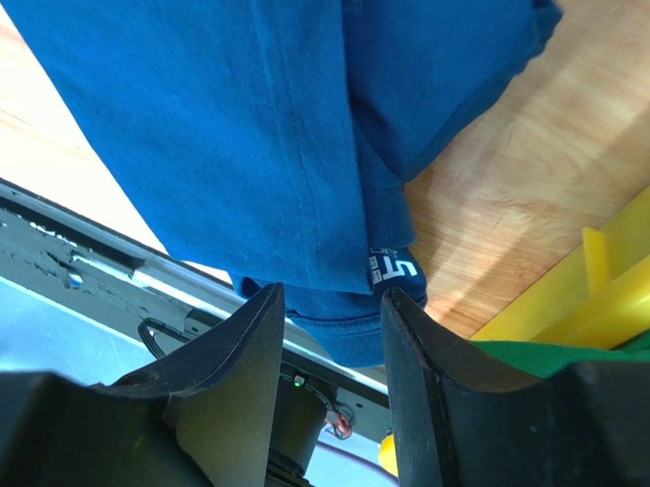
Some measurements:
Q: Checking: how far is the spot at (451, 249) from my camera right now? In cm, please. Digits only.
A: 21.0
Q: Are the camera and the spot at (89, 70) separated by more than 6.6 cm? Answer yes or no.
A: yes
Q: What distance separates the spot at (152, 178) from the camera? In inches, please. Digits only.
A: 6.8
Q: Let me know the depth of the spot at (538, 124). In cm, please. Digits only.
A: 15.5
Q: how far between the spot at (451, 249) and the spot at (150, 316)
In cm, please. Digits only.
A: 27.1
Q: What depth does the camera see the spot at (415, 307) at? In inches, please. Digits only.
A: 4.5
